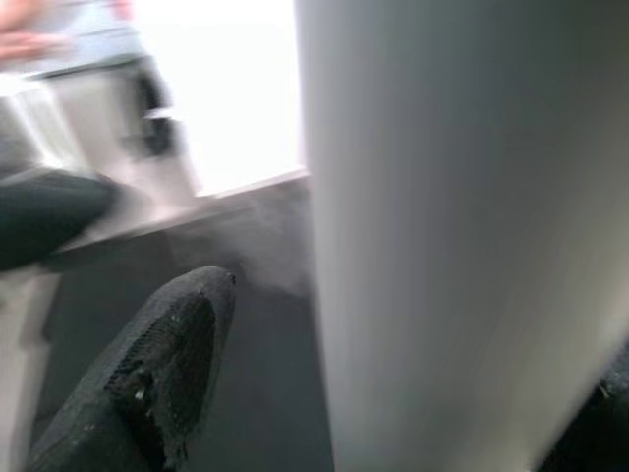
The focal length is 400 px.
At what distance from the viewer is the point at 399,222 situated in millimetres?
62

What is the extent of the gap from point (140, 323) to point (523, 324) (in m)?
0.064

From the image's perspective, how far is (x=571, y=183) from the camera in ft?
0.160

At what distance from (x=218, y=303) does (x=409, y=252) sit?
0.042 metres

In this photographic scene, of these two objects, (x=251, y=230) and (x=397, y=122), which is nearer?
(x=397, y=122)

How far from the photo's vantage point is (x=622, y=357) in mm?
62

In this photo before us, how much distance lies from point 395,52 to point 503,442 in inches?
2.44

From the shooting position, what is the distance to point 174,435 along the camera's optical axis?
2.57 inches

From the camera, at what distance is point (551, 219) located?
0.052 meters

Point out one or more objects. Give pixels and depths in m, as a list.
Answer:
- leg (443, 247): 0.061 m

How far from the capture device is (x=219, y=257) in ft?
1.052

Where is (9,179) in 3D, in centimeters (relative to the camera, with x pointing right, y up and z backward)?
(-9.4, 1.6, -12.2)

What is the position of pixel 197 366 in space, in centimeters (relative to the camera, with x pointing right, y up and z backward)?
(-2.2, -2.5, -7.3)

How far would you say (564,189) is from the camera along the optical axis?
50mm

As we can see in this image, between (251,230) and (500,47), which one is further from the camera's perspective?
(251,230)

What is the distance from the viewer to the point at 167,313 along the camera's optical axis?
0.232ft
